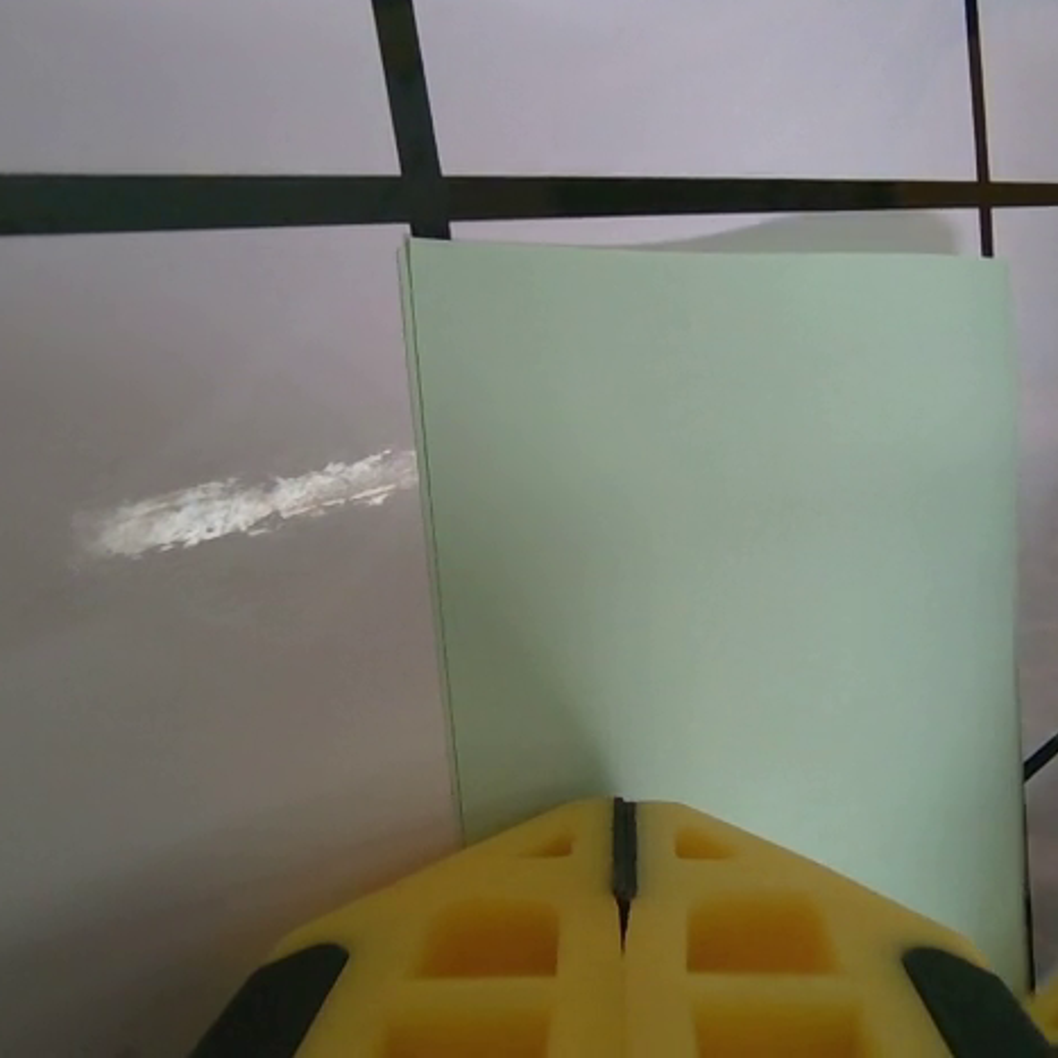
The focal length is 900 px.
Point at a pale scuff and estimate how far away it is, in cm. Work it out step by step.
Pixel: (252, 510)
Endpoints: (83, 536), (412, 474)
Span in pixels = √((412 - 83)² + (536 - 474)²) = 335 px
Actual span ≈ 2.6 cm
Depth = focal length × actual span / span in pixels = 900 × 2.6 / 335 = 7.0 cm
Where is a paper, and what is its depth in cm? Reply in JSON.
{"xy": [717, 515], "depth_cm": 10.5}
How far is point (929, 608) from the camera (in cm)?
13.7
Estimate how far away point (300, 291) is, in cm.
7.2
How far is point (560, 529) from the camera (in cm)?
9.1
